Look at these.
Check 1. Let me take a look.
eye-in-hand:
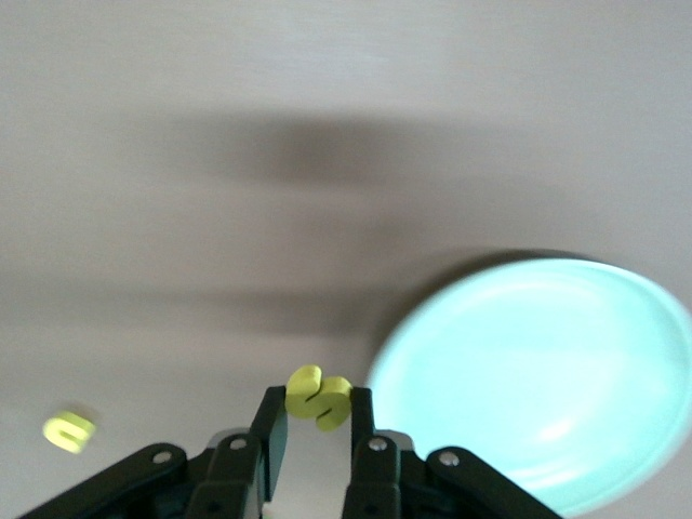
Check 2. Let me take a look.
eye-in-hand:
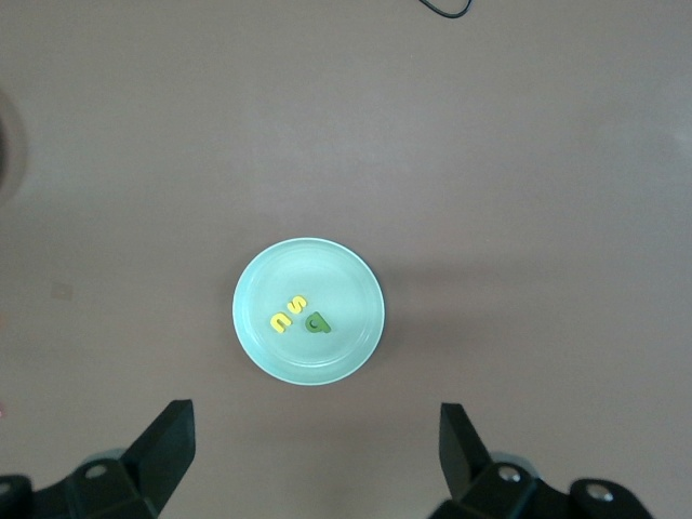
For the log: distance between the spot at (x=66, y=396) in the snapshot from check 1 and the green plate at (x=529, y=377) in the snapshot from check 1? approximately 0.306 m
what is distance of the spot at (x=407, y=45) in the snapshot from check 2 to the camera approximately 0.522 m
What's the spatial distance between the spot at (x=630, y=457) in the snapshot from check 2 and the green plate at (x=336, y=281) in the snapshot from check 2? approximately 0.484 m
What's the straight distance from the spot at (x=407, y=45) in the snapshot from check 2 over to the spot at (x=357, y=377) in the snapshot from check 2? approximately 0.440 m
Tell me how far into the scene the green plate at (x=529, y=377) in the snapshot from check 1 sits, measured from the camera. approximately 0.268 m
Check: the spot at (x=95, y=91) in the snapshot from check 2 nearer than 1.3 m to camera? yes
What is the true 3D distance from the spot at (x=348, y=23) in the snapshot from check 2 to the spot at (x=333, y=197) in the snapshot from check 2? approximately 0.217 m
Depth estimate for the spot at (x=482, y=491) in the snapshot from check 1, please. approximately 0.096 m
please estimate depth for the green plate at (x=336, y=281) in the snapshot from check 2 approximately 0.560 m
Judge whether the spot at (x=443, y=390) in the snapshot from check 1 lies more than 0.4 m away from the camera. no
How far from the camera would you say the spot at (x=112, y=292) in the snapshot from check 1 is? approximately 0.250 m
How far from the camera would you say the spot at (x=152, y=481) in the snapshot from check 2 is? approximately 0.118 m
